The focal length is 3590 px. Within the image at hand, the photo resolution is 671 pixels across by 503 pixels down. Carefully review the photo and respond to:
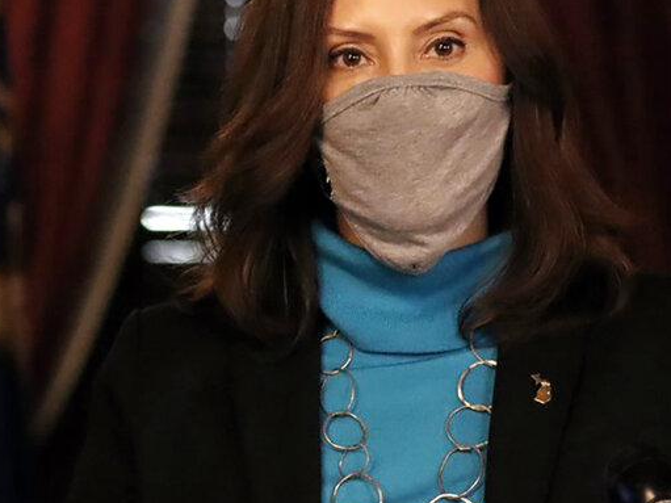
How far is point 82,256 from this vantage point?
7525mm

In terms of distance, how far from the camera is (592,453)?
3273mm

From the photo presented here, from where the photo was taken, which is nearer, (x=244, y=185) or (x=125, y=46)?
(x=244, y=185)

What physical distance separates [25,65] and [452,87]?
13.7ft

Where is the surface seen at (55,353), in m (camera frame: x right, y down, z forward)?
(-0.59, 0.22, 7.55)

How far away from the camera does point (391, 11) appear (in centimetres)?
337

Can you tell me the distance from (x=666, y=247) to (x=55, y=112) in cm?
130

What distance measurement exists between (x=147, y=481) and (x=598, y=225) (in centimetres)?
53

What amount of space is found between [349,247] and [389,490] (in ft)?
1.05

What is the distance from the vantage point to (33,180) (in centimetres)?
753

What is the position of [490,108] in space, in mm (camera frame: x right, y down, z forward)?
(148, -136, 3428)

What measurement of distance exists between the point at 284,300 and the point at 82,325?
401cm

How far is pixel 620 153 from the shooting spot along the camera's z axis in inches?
293

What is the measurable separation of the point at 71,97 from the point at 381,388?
410cm

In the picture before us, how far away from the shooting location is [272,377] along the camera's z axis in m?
3.44

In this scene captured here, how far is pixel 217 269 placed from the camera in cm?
362

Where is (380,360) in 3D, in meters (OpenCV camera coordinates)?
(0.04, 0.11, 3.47)

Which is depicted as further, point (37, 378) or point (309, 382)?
point (37, 378)

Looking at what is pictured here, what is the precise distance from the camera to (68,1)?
294 inches

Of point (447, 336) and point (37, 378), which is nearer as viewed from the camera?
point (447, 336)

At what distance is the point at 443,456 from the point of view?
333 centimetres
